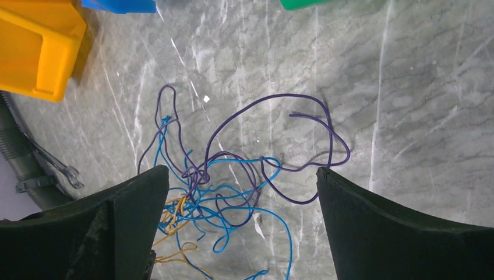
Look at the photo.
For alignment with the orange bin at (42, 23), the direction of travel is left.
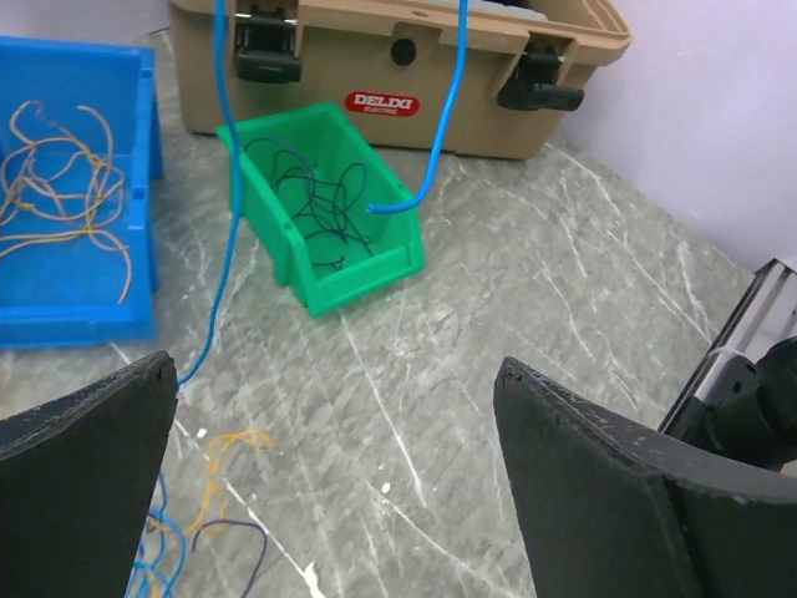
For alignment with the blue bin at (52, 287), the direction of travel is left.
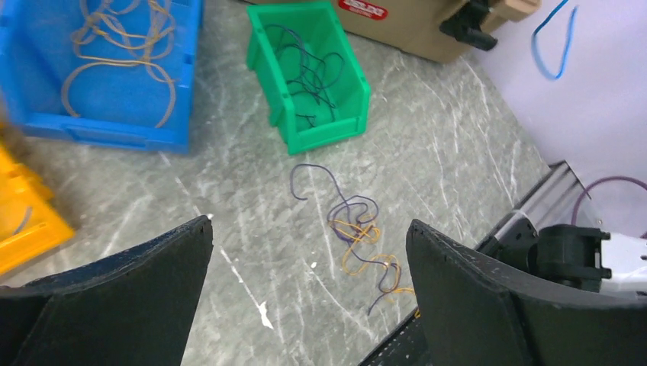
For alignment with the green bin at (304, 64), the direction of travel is left.
